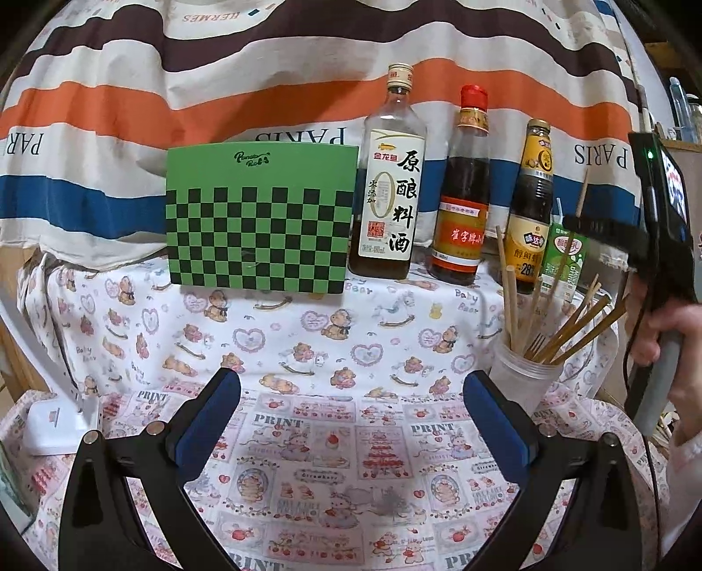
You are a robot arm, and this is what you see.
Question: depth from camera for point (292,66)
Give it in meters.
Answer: 0.220 m.

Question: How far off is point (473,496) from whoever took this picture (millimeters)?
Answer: 181 mm.

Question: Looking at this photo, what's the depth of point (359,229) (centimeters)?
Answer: 29.1 cm.

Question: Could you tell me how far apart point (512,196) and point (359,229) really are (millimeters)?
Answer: 219 mm.

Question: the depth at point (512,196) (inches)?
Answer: 11.9 in.

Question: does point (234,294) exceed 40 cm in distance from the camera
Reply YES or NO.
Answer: NO.

